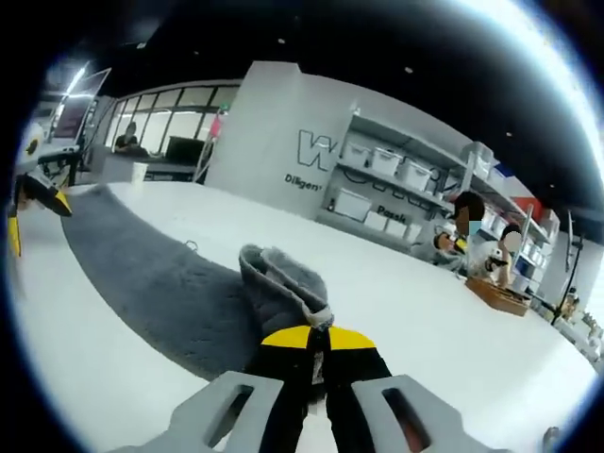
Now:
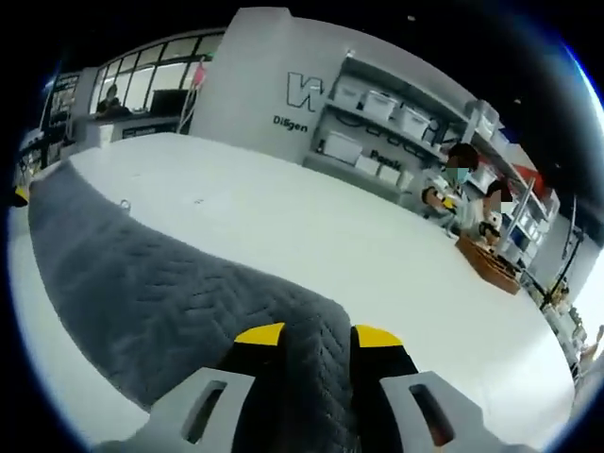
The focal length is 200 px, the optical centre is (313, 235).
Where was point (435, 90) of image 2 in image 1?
[434, 139]
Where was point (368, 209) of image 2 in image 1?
[388, 261]
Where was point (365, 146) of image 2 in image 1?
[373, 202]
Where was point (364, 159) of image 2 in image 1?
[372, 215]
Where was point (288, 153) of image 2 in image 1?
[301, 210]
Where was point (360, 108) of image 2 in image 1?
[367, 165]
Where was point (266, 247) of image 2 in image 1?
[329, 291]
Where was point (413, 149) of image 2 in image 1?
[417, 201]
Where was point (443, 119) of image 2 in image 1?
[442, 167]
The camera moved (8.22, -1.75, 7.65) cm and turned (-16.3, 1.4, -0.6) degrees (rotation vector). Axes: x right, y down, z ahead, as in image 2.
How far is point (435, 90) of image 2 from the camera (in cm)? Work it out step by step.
Match in image 1: (434, 139)
Lens distortion: too large to triangulate
Depth by eye ≈ 172.2 cm
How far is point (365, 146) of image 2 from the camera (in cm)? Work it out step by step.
Match in image 1: (373, 202)
Lens distortion: too large to triangulate
Depth by eye ≈ 224.4 cm
